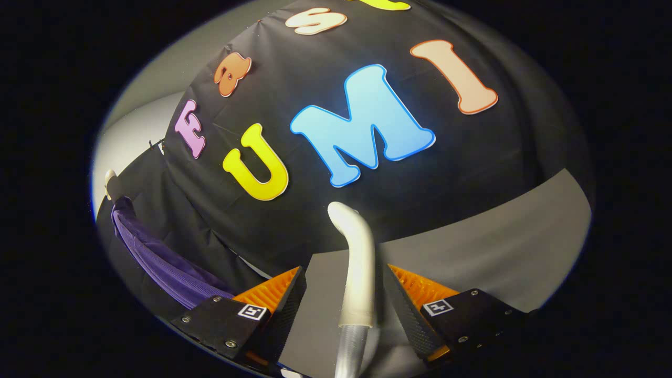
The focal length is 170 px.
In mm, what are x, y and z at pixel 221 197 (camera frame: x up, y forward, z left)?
(-8, 733, 623)

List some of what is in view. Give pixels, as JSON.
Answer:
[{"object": "hose", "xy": [350, 352]}, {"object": "steamer", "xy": [357, 262]}, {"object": "garment", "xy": [157, 257]}]

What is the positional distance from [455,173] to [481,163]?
0.322ft

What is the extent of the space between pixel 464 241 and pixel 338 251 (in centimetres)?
22.5

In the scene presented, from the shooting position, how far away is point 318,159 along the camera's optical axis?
538 mm

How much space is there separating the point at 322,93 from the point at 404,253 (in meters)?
0.49

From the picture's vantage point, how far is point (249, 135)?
0.54m

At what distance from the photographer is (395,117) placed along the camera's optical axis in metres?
0.40

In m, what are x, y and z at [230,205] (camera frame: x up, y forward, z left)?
(-0.054, 0.745, 0.573)

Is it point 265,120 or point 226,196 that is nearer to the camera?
point 265,120

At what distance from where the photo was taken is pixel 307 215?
2.213 ft

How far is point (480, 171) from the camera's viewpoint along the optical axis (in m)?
0.40

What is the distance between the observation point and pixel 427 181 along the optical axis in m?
0.47

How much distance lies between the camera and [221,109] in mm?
500

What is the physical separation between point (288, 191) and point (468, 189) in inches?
25.00

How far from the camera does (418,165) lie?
45.4 centimetres

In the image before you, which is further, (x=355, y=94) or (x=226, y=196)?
(x=226, y=196)

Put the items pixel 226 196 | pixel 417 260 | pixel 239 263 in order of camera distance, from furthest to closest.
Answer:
pixel 239 263
pixel 226 196
pixel 417 260
